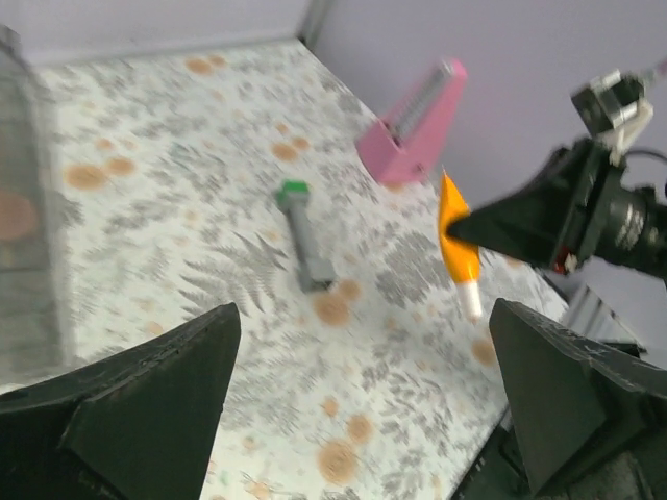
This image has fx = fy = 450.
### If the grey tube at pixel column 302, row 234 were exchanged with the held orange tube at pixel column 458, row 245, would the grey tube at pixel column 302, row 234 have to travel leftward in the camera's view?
no

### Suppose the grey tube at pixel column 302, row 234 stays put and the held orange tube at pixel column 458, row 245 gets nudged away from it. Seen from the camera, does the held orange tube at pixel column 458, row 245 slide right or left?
right

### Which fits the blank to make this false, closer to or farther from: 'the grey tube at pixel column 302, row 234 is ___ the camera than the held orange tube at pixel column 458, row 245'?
closer to

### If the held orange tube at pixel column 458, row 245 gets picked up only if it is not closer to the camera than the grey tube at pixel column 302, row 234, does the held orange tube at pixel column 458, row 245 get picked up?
no

